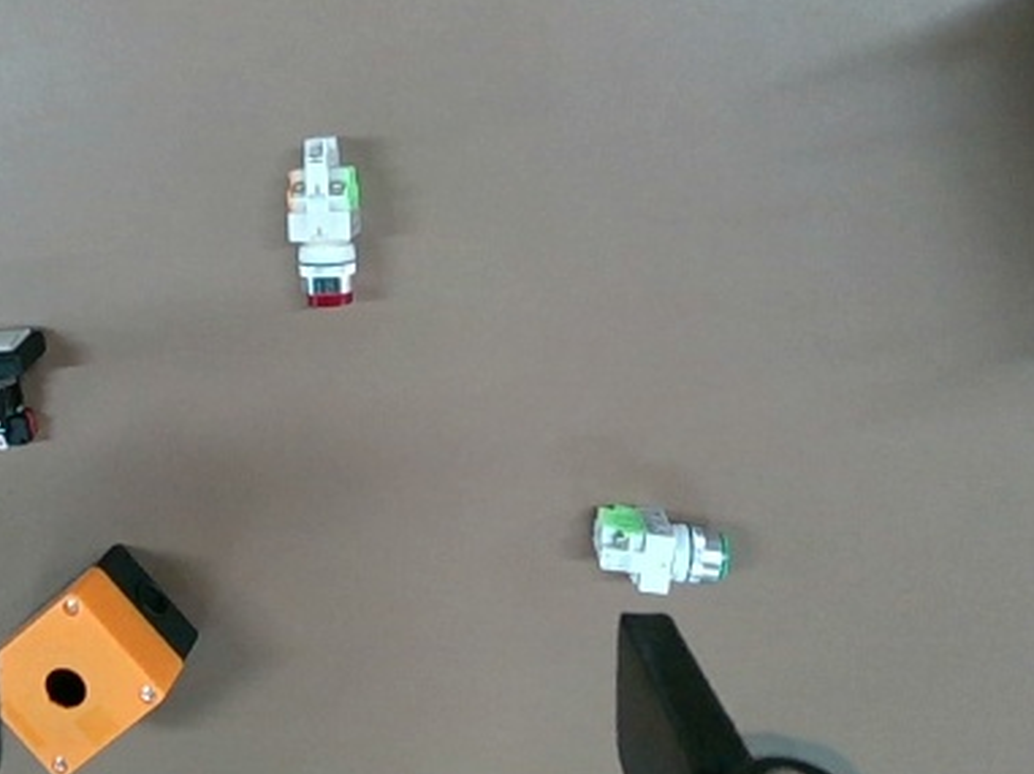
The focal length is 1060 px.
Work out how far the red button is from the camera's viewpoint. About 50.4 cm.
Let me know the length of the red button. About 8.2 cm.
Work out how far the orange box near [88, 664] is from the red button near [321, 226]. About 24.6 cm.
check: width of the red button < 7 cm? Yes.
